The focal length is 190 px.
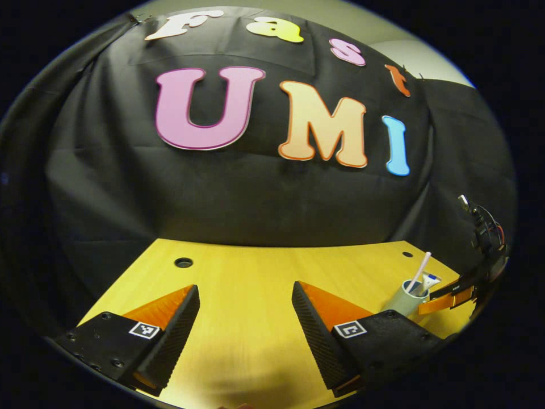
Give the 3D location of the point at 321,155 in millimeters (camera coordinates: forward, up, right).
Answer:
(540, 172, 157)

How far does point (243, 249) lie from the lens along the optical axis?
0.584 meters

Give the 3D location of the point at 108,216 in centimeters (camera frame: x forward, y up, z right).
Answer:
(39.9, -3.6, -51.5)

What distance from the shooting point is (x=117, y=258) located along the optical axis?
445 mm

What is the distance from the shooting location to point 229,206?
1.749 ft

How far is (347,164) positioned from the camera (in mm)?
568

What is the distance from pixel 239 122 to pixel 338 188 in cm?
39.1

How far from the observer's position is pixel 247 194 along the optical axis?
0.532 metres

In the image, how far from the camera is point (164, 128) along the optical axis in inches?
15.23

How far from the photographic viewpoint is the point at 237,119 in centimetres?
43.0

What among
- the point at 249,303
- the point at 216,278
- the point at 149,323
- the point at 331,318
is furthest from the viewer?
the point at 216,278

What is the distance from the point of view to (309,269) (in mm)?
504

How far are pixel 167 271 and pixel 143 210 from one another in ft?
0.787

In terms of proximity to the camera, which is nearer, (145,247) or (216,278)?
(216,278)

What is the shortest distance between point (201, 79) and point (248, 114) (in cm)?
18.5

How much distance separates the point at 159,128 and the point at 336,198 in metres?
0.604

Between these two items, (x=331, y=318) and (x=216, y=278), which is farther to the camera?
(x=216, y=278)

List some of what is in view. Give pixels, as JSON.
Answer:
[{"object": "cup", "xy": [403, 300]}]
